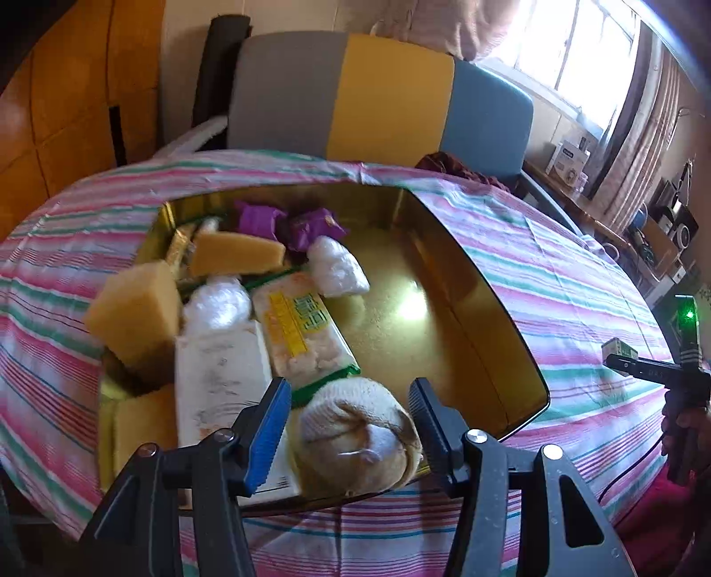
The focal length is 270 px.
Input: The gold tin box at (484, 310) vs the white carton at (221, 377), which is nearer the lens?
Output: The white carton.
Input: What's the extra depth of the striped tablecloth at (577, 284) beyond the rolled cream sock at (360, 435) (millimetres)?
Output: 267 millimetres.
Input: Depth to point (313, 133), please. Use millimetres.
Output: 783 millimetres.
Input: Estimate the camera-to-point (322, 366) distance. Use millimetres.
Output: 170 millimetres.
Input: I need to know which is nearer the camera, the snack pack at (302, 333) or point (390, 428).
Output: Point (390, 428).
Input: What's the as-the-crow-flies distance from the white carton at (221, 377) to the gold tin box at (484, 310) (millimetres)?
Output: 198 millimetres.
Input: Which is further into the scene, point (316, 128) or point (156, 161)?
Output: Point (316, 128).
